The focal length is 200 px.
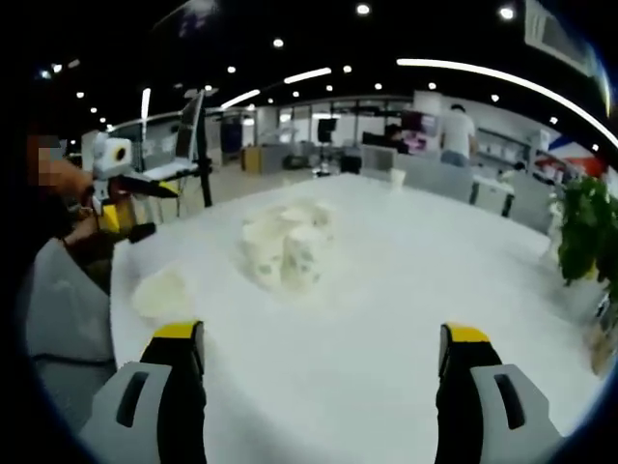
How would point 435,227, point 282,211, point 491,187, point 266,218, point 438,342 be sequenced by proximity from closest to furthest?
point 438,342, point 266,218, point 282,211, point 435,227, point 491,187

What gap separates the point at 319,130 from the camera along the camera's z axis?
14.201 ft

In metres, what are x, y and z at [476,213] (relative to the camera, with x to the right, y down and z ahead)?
(0.680, -0.093, 0.680)

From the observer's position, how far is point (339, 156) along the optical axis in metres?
4.820

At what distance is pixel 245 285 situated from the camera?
29.7cm

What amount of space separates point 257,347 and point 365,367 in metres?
0.122

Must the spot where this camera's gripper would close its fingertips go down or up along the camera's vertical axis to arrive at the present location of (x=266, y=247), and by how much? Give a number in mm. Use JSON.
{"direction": "up", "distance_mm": 37}

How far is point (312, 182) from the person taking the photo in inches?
37.20

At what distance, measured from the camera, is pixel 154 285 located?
16.7 cm

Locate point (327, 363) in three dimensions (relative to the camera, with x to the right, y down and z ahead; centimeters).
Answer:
(1.1, 13.8, 18.7)

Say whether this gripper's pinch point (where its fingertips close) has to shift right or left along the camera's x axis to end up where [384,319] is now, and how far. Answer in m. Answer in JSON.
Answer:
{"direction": "right", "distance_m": 0.077}

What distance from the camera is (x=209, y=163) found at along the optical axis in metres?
0.693

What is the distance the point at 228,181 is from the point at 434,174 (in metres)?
4.499

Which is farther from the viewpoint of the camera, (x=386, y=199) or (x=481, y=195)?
(x=481, y=195)

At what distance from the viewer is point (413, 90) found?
3.619 metres

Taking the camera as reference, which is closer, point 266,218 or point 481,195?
point 266,218

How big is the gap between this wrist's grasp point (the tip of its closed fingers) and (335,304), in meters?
0.150

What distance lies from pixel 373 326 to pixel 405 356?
0.059 meters

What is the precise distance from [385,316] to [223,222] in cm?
45.4

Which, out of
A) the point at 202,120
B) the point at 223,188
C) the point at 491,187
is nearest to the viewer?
the point at 202,120

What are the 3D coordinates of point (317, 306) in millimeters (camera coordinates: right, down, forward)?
(-1, 98, 266)

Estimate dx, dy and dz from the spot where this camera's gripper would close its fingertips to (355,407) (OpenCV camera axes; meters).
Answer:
(0.024, 0.107, 0.011)

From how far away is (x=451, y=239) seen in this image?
1.493ft

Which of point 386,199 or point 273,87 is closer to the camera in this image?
point 386,199

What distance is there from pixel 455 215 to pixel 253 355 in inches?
29.74

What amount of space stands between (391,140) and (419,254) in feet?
7.052

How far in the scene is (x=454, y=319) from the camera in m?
0.228
